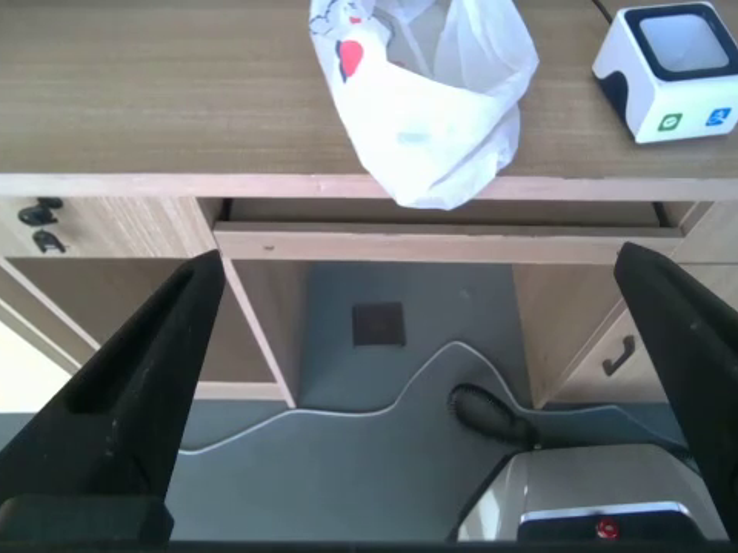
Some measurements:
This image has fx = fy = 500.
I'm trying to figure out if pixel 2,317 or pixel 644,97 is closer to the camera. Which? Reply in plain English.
Pixel 644,97 is nearer.
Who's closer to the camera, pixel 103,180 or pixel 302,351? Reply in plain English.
Pixel 103,180 is closer.
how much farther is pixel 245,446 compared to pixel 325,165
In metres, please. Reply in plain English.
Just about 0.549 m.
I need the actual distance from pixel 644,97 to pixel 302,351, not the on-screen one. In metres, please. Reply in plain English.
About 0.817 m apart.
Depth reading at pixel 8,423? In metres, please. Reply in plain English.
Somewhere near 1.038 m.
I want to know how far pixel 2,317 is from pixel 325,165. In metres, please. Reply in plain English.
It's about 0.521 m.
